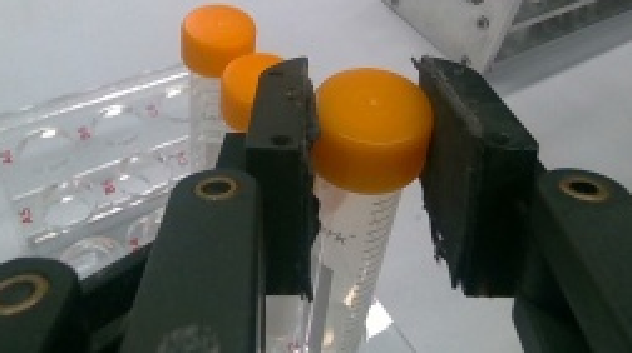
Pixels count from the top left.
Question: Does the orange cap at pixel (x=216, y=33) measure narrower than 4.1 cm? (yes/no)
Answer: Yes.

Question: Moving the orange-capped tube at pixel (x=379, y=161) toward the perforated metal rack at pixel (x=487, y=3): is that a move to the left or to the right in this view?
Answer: Right.

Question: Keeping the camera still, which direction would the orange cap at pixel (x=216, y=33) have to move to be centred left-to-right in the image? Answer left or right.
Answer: Right.

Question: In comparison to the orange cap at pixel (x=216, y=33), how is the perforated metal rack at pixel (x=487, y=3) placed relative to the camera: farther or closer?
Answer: Farther.

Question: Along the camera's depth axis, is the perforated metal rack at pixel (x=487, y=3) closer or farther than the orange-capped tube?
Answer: Farther.

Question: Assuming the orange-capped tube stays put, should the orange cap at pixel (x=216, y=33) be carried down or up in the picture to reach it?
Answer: Down.

